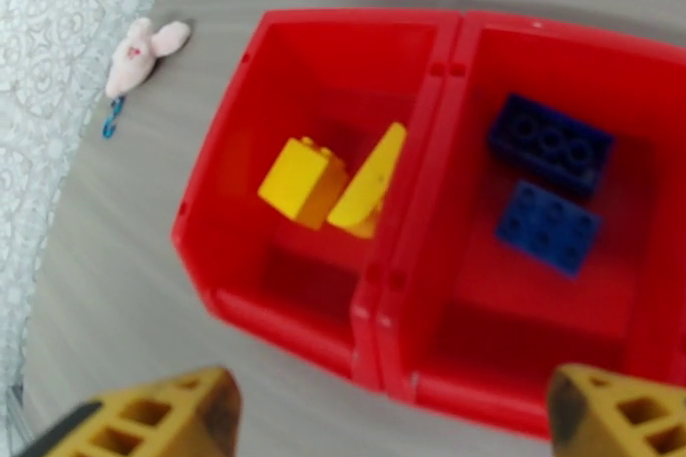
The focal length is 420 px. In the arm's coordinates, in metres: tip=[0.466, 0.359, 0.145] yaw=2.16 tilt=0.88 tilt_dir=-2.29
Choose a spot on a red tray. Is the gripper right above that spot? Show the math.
Red tray: at (350, 20)
Going straight down, the gripper lands at: (475, 363)
Gap right in the picture ≈ -0.042 m
Gap up in the picture ≈ 0.164 m
Picture right, in the arm's axes = (cos(yaw), sin(yaw)) = (cos(2.16), sin(2.16)) = (-0.556, 0.831)
Picture up, in the arm's axes = (-sin(yaw), cos(yaw)) = (-0.831, -0.556)
Move = gap right · picture right + gap up · picture up = -0.042 · (-0.556, 0.831) + 0.164 · (-0.831, -0.556) = (-0.113, -0.126) m
New position = tip + move = (0.466, 0.359) + (-0.113, -0.126) = (0.353, 0.233) m
Distance to move = √((-0.113)² + (-0.126)²) = 0.169 m
Lined up (within 0.02 m)? 0.169 ≥ 0.02, so no
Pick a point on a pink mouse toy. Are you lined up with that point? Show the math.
Pink mouse toy: at (139, 57)
Going straight down, the gripper lands at: (475, 363)
Gap right in the picture ≈ -0.298 m
Gap up in the picture ≈ 0.257 m
Picture right, in the arm's axes = (cos(yaw), sin(yaw)) = (cos(2.16), sin(2.16)) = (-0.556, 0.831)
Picture up, in the arm's axes = (-sin(yaw), cos(yaw)) = (-0.831, -0.556)
Move = gap right · picture right + gap up · picture up = -0.298 · (-0.556, 0.831) + 0.257 · (-0.831, -0.556) = (-0.048, -0.391) m
New position = tip + move = (0.466, 0.359) + (-0.048, -0.391) = (0.418, -0.032) m
Distance to move = √((-0.048)² + (-0.391)²) = 0.394 m
Lined up (within 0.02 m)? 0.394 ≥ 0.02, so no
